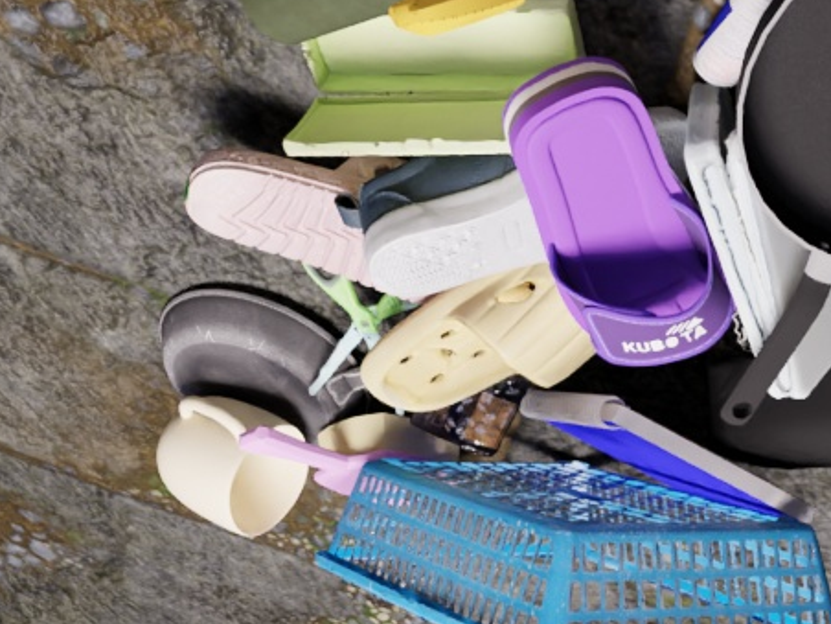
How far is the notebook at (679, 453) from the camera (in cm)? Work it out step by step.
Opposite edges: (529, 390), (806, 520)
Actual size parallel to the image plane: about 22.7 cm
Size in the image = sqrt((806 - 529)^2 + (520 - 390)^2) = 306 px
Focal length: about 1690 px
Depth = focal length * actual size / size in the image = 1690 * 22.7 / 306 = 125.4 cm
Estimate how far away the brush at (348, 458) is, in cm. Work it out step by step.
Opposite edges: (245, 452), (430, 434)
Actual size parallel to the image plane: about 14.8 cm
Size in the image = sqrt((430 - 245)^2 + (452 - 434)^2) = 186 px
Depth = focal length * actual size / size in the image = 1690 * 14.8 / 186 = 134.5 cm
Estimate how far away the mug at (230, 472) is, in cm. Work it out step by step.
Opposite edges: (163, 429), (299, 497)
Actual size parallel to the image plane: about 12.2 cm
Size in the image = sqrt((299 - 163)^2 + (497 - 429)^2) = 152 px
Depth = focal length * actual size / size in the image = 1690 * 12.2 / 152 = 135.6 cm
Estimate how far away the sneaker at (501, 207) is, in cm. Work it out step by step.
Opposite edges: (363, 279), (682, 156)
Actual size parallel to the image plane: about 22.1 cm
Size in the image = sqrt((682 - 363)^2 + (279 - 156)^2) = 342 px
Depth = focal length * actual size / size in the image = 1690 * 22.1 / 342 = 109.2 cm
